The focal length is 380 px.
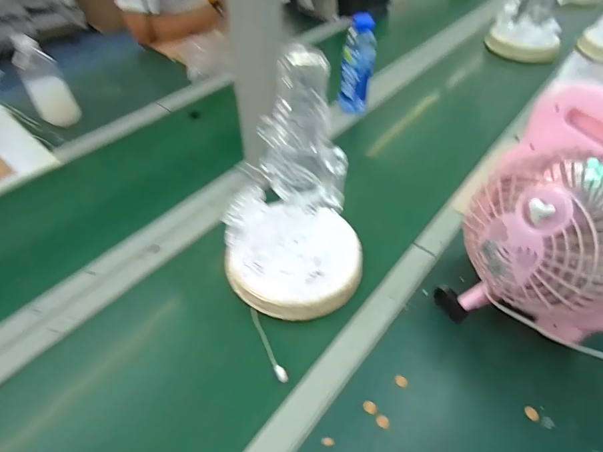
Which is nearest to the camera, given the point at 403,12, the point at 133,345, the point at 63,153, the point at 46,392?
the point at 46,392

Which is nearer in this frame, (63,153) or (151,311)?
(151,311)

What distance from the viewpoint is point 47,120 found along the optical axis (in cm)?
84.7

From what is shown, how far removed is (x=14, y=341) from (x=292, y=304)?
388 mm

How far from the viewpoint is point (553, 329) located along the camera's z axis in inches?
20.26

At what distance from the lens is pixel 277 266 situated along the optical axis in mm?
548

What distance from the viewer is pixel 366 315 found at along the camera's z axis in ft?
1.814

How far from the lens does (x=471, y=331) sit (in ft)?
1.873

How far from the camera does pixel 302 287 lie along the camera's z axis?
543 mm

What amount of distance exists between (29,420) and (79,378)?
7.5 centimetres

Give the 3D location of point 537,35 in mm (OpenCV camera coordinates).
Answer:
(742, -599, 1185)

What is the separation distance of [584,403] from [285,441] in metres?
0.377

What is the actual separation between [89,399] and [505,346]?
2.087 feet

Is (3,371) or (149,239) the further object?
(149,239)

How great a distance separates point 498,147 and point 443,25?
999mm

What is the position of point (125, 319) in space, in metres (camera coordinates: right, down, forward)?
(-0.282, 0.150, 0.605)

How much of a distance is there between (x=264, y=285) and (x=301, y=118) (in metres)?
0.242

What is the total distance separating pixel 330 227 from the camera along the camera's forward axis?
60.6cm

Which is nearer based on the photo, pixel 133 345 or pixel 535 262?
pixel 535 262

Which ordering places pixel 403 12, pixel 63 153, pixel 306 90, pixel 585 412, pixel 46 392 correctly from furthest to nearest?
pixel 403 12 → pixel 63 153 → pixel 46 392 → pixel 585 412 → pixel 306 90

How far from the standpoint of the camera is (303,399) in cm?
46.8

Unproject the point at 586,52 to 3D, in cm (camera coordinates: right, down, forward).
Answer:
(90.7, -55.3, 119.9)

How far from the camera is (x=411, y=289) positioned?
1.912 feet
